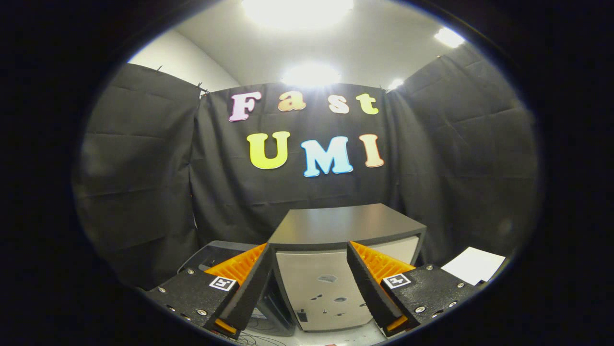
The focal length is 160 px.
Operator: Compute the norm of the vector from pixel 314,119 to pixel 291,74.
(A) 364.6 cm
(B) 205.1 cm
Robot: B
Operator: Between pixel 323,271 and pixel 426,140, what's closest to the camera?
(A) pixel 323,271
(B) pixel 426,140
Robot: A
Operator: With pixel 329,85 as zero, what's the depth of pixel 291,74?
(A) 103.9 cm
(B) 23.5 cm
(C) 218.3 cm
(D) 49.4 cm
Robot: A
Operator: Checking: how far is pixel 244,228 from my camera right now?
(A) 57.0 cm
(B) 101.7 cm
(C) 181.3 cm
(D) 323.1 cm
Robot: B
Operator: How much distance separates the camera from pixel 289,66?
(A) 203.2 cm
(B) 100.6 cm
Robot: A
Operator: What's the distance to pixel 314,119 from the camera position?
(A) 53.8 cm
(B) 116.1 cm
Robot: B
Operator: Please determine how far apart pixel 289,66 and pixel 244,228 are.
(A) 89.5 cm
(B) 131.5 cm
(C) 284.1 cm
(D) 193.3 cm
Robot: C
